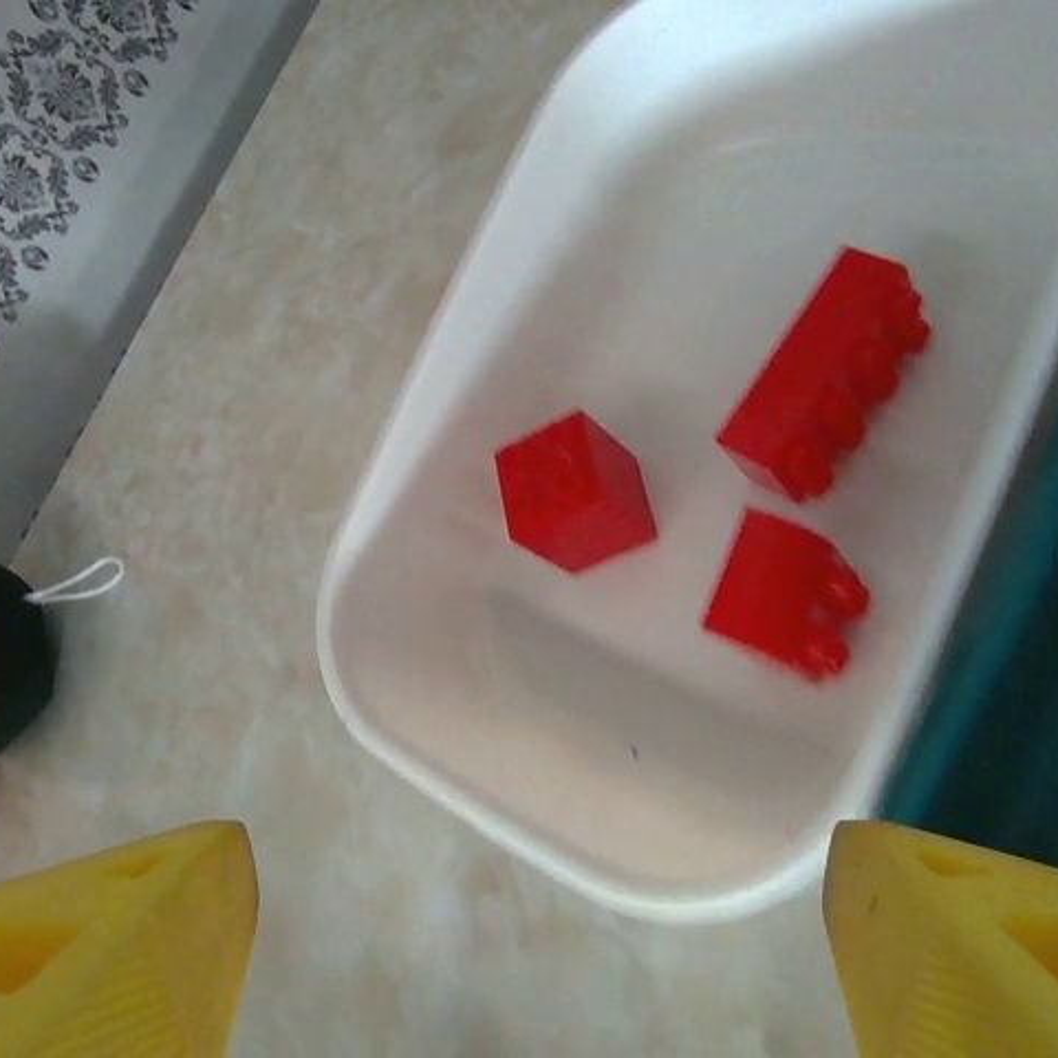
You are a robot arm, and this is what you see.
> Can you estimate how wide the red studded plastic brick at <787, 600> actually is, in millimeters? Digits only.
30
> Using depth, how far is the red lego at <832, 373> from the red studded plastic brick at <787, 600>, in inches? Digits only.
2.5
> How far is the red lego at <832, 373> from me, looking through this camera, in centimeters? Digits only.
22.4
